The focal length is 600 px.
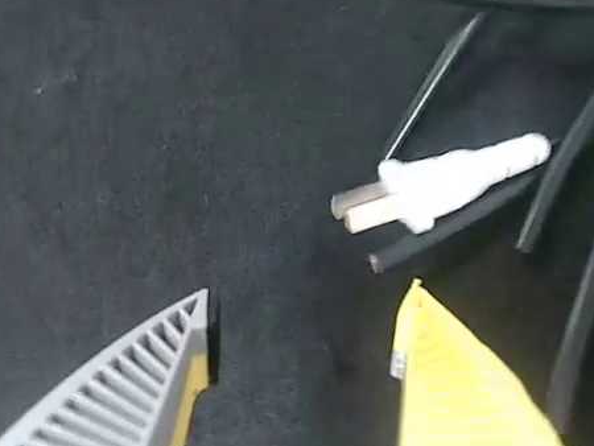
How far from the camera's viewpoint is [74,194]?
0.170 meters

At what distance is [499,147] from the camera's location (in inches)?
6.08

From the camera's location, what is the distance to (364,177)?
164 mm

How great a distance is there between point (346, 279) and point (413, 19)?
0.073 metres

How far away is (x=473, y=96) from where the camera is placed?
0.163 metres

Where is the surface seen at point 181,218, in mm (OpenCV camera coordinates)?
(-32, -1, 167)

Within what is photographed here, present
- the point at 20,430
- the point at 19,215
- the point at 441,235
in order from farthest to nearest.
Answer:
the point at 19,215 > the point at 441,235 > the point at 20,430

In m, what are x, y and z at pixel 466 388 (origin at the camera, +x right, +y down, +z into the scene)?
(0.027, 0.027, 0.101)

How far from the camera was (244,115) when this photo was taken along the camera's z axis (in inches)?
6.61

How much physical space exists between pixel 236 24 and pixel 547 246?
0.102 meters

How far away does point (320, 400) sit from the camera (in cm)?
16.0

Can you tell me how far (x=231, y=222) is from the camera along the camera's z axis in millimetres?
166

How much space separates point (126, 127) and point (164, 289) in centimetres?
4.8

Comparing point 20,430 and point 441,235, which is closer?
point 20,430

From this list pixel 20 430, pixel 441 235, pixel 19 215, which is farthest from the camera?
pixel 19 215

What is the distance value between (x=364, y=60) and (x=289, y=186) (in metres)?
0.040

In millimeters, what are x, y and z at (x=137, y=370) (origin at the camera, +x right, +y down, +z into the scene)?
(-27, 25, 100)

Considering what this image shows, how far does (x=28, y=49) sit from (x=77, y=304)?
0.078 m

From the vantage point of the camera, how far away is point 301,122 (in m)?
0.166

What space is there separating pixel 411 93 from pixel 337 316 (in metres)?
0.063

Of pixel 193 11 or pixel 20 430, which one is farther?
pixel 193 11

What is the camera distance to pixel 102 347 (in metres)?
0.166
